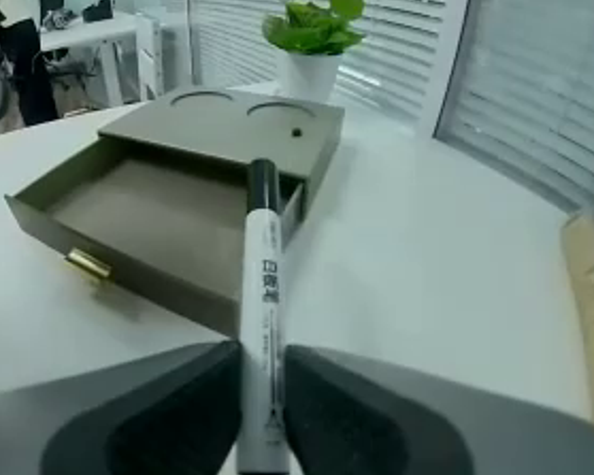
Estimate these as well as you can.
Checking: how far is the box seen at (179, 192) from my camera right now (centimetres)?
I'd say 30.5 cm.

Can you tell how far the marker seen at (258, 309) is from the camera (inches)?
Roughly 4.9 in from the viewpoint.

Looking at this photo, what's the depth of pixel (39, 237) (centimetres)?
Roughly 23.4 cm from the viewpoint.

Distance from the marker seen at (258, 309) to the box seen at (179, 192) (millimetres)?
My estimate is 219 mm.

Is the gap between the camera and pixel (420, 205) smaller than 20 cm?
no

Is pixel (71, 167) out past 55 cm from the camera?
no

